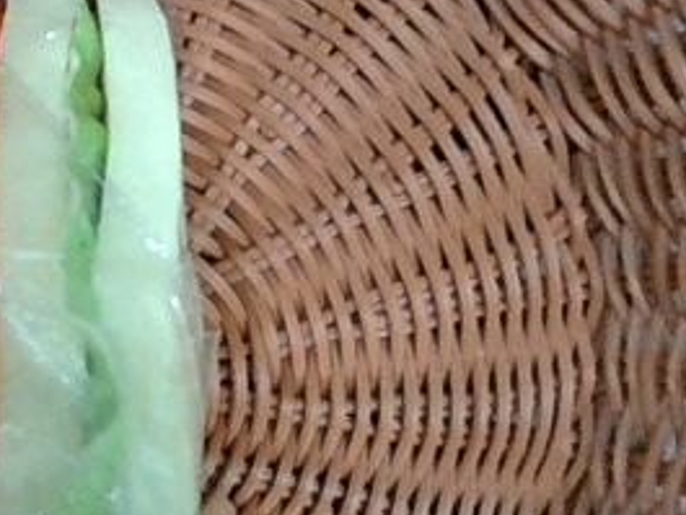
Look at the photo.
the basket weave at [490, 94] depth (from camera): 7.9 in
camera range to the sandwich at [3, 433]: 4.9 in
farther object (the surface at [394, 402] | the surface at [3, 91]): the surface at [394, 402]
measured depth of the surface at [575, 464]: 8.7 in
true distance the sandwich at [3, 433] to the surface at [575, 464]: 5.3 in
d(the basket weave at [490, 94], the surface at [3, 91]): 3.8 in
